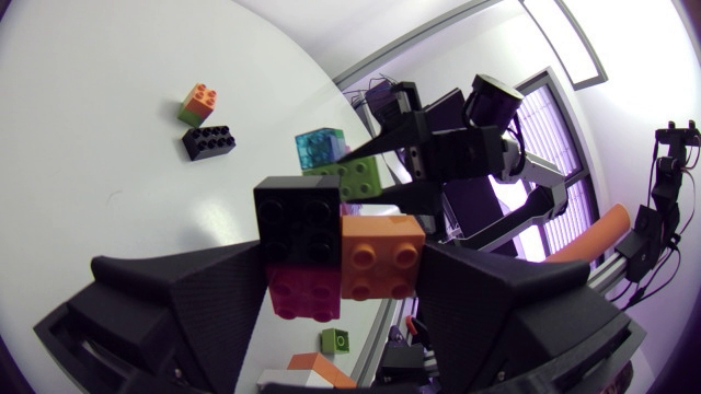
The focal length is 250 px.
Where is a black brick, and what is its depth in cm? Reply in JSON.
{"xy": [299, 219], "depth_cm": 9.3}
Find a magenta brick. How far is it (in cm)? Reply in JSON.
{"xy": [305, 293], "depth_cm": 9.9}
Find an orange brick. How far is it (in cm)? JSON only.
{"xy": [381, 255], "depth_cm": 9.5}
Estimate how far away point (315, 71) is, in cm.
88.0
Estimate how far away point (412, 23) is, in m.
1.199
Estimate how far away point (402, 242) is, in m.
0.094
